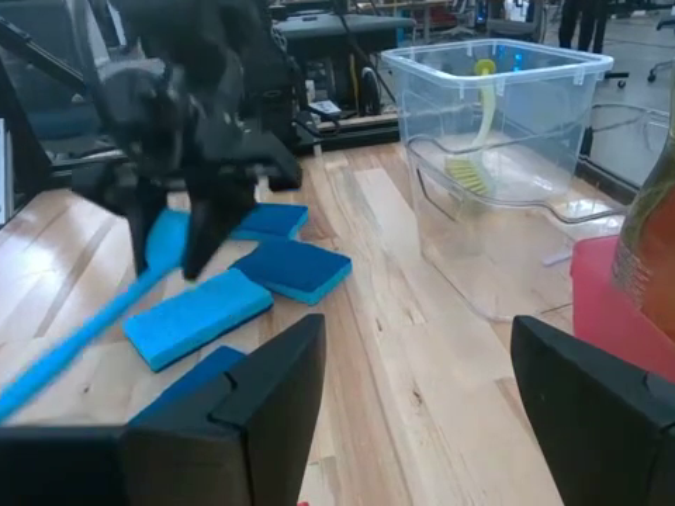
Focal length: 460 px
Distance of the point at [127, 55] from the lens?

approx. 321 mm

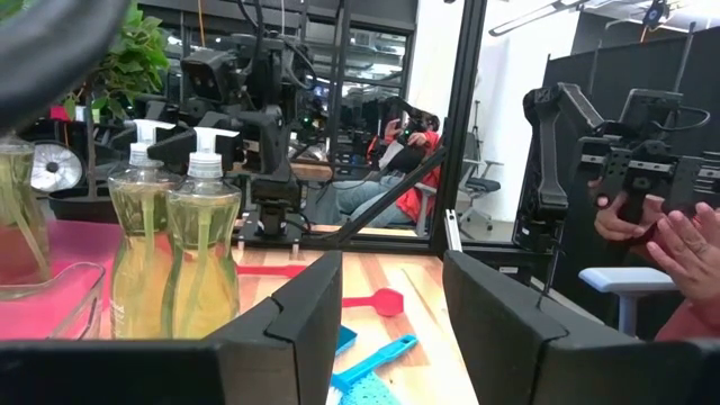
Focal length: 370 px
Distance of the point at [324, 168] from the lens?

approx. 2081 mm

